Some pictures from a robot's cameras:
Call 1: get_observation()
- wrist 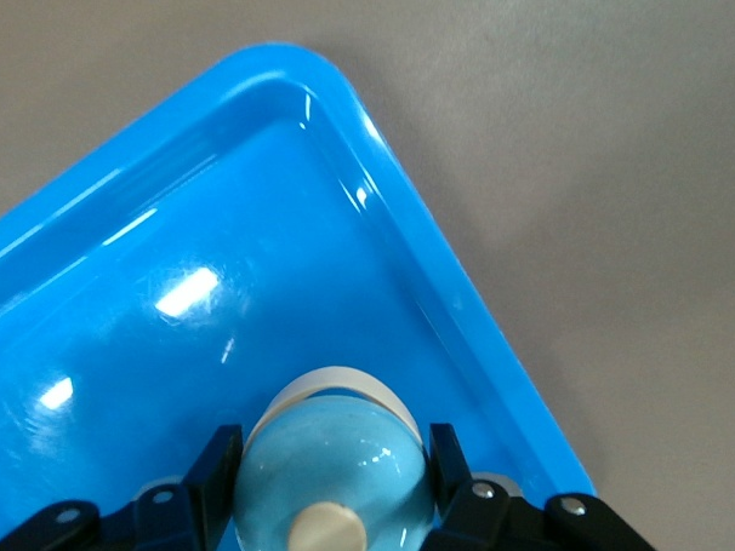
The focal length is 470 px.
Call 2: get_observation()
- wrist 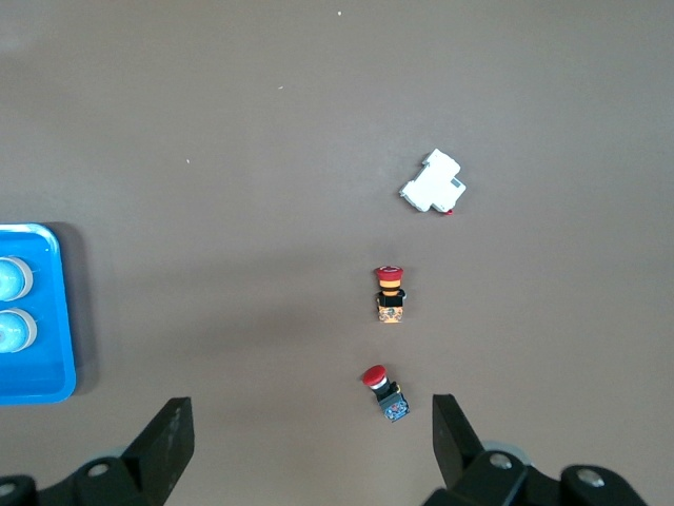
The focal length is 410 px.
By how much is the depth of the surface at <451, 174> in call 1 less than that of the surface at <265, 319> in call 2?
39.4 cm
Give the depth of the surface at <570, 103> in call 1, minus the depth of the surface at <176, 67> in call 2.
-35.6 cm
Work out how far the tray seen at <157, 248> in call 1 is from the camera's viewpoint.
22.1 cm
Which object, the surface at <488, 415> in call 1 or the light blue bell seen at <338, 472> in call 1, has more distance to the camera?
The surface at <488, 415> in call 1
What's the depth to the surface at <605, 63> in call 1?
20.4 cm
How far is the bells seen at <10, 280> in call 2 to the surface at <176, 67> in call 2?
37.8 cm
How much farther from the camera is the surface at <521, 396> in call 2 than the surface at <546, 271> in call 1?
40.2 cm
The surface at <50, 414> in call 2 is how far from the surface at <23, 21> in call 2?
57.3 cm
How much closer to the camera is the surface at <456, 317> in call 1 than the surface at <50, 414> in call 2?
43.8 cm
